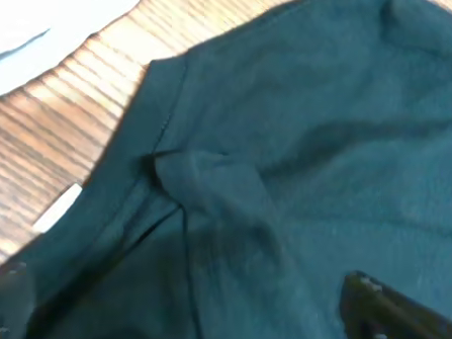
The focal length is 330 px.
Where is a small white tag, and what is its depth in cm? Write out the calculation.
Position in the image: (57, 208)
Opposite edges: (34, 233), (80, 186)
Apparent size = √((80 − 34)² + (233 − 186)²) = 66 px
Real size ≈ 2.9 cm
Distance = focal length × real size / apparent size = 330 × 2.9 / 66 = 14.5 cm
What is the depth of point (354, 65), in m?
0.206
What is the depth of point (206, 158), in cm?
16.8
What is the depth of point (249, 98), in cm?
18.4
